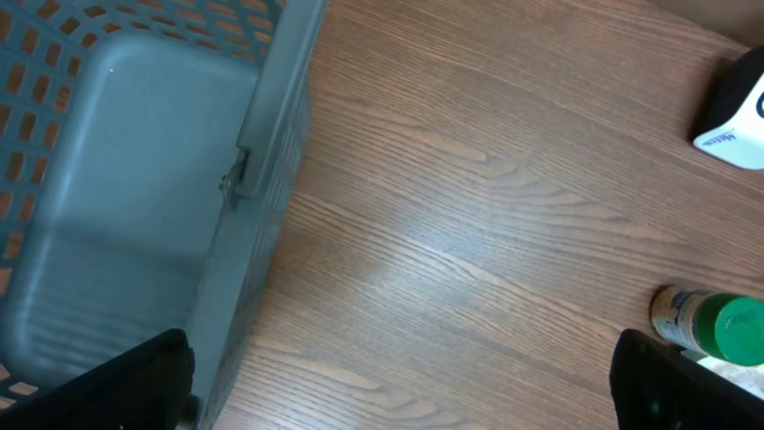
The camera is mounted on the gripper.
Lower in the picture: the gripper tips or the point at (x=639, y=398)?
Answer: the point at (x=639, y=398)
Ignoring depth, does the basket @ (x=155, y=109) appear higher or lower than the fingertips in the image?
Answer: higher
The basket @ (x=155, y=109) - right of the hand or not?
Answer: nope
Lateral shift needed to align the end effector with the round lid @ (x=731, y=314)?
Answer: right: 33.0 cm
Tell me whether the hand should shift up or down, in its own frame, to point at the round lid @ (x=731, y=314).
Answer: down
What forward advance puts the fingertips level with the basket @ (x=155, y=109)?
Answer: 34.3 cm
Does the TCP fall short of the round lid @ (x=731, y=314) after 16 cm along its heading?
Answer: yep
